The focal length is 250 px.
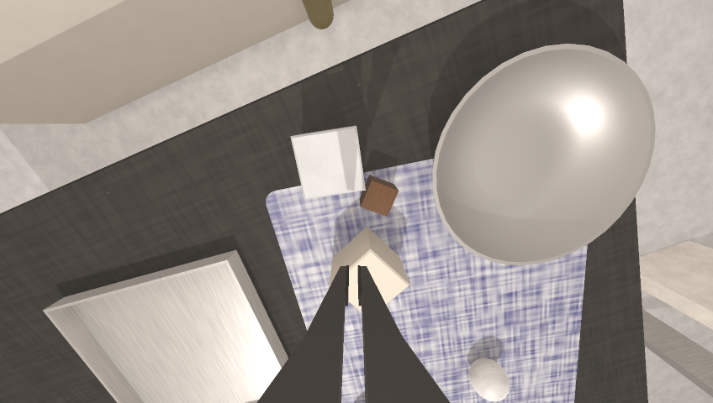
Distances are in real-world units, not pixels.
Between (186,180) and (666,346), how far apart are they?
5.962ft

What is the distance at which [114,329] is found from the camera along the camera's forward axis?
0.863 ft

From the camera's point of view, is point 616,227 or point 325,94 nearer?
point 325,94

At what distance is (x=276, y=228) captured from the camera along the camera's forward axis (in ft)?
0.774

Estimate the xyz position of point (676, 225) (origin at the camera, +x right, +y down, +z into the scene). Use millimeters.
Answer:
(1509, 113, 1184)

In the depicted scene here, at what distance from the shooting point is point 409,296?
0.262 metres

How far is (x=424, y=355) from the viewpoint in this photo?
0.939ft

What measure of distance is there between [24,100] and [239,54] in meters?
0.597

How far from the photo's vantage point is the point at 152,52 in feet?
2.344

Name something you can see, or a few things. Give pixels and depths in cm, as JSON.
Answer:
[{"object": "cube", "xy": [377, 263], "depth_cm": 19.6}, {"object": "tray", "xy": [176, 334], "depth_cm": 26.7}, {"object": "bowl", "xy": [543, 154], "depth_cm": 21.7}, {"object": "ball", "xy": [489, 379], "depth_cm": 25.7}]

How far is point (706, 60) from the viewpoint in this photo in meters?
0.975

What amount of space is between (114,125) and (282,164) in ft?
3.986

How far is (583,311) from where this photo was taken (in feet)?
0.898

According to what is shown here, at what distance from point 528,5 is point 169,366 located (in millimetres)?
481

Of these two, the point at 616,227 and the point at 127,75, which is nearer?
the point at 616,227

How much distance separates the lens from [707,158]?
1.091 metres

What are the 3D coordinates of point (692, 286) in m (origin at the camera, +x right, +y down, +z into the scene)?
(1.360, 0.346, 1.017)

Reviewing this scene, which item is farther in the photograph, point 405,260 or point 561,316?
point 561,316
